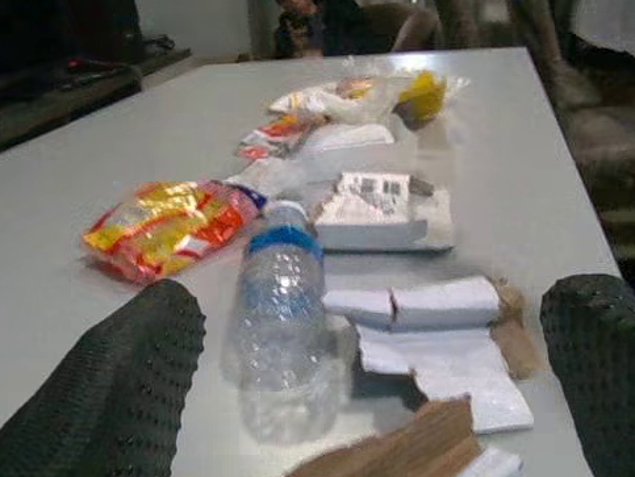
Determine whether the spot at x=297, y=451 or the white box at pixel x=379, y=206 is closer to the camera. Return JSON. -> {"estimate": "spot at x=297, y=451"}
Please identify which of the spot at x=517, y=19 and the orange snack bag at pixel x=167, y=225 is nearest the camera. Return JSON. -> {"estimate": "orange snack bag at pixel x=167, y=225"}
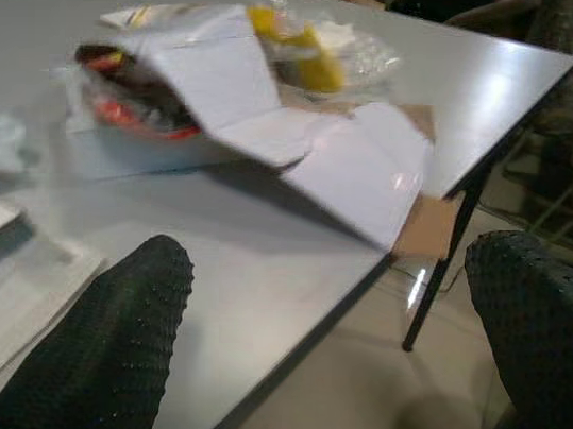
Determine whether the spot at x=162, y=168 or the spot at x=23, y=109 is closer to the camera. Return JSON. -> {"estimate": "spot at x=162, y=168"}
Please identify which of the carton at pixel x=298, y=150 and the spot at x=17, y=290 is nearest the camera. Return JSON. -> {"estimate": "spot at x=17, y=290"}
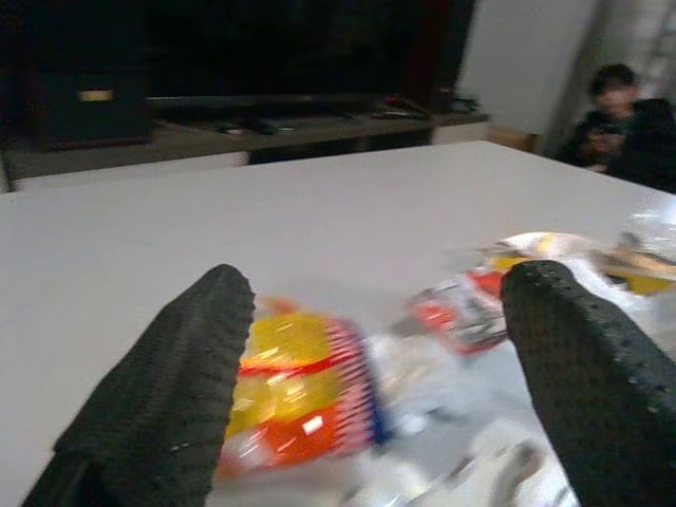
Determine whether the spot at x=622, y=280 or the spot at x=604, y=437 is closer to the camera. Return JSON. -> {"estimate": "spot at x=604, y=437"}
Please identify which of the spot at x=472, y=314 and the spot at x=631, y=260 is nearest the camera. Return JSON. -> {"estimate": "spot at x=472, y=314"}
